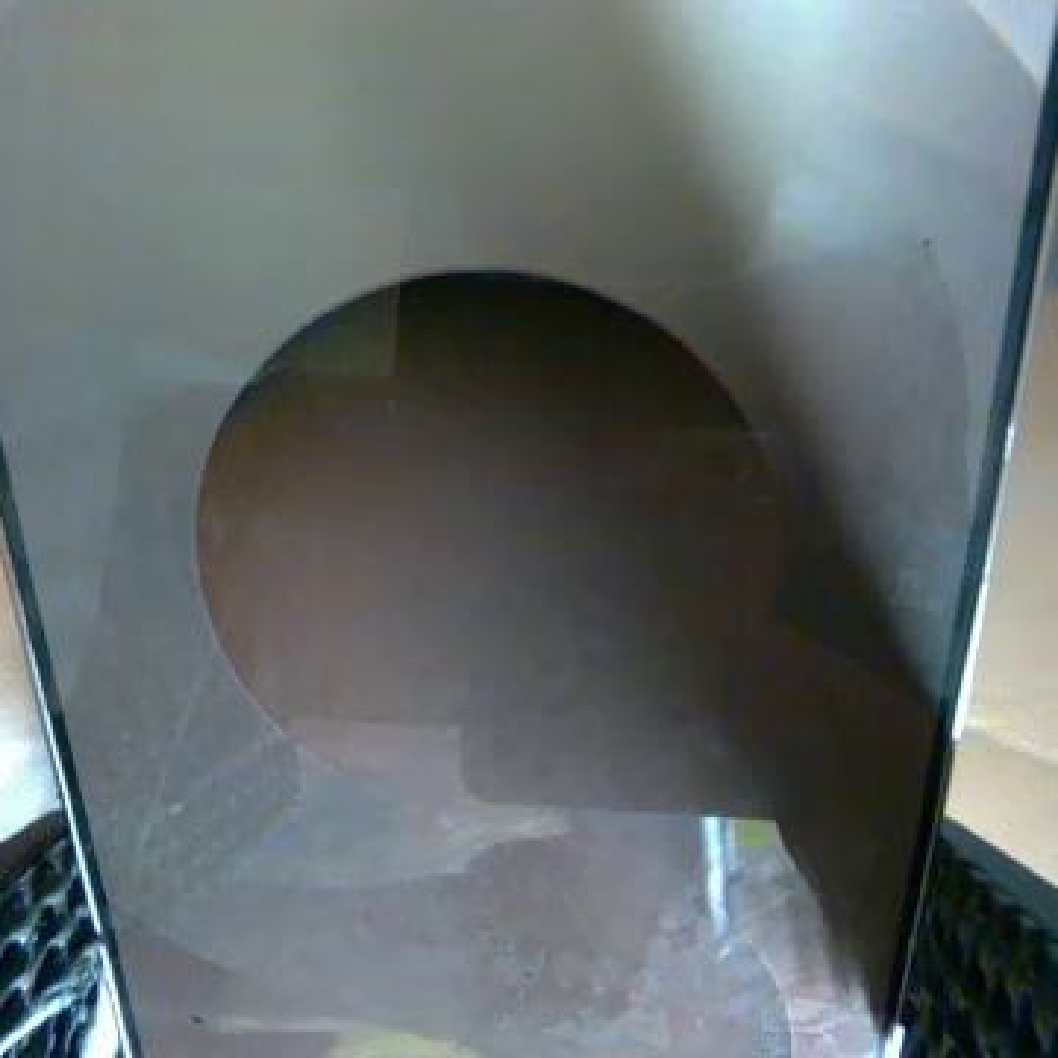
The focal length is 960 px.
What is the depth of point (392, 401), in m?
0.073
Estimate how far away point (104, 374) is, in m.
0.072
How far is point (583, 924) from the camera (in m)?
0.091
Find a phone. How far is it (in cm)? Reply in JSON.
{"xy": [495, 592], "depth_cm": 7.8}
